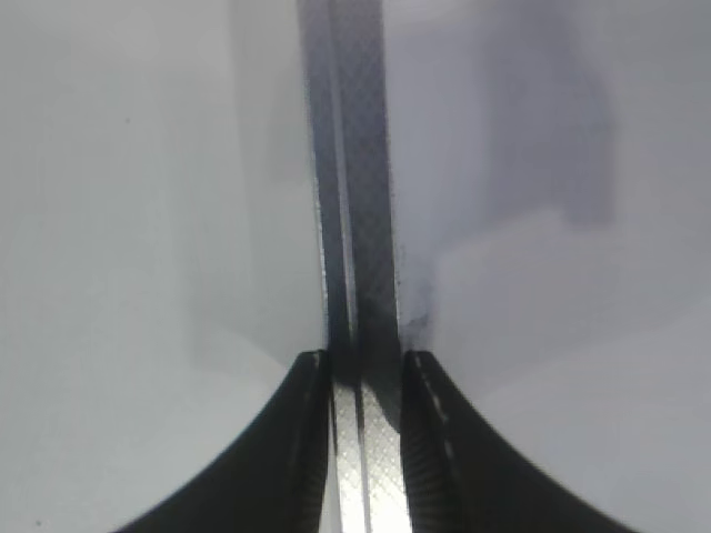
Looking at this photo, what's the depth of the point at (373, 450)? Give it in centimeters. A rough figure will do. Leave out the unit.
13
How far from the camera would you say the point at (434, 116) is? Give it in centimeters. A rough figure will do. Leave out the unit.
12
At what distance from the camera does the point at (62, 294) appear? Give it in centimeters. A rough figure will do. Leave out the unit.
12
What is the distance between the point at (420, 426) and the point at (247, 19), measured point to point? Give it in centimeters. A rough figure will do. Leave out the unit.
9
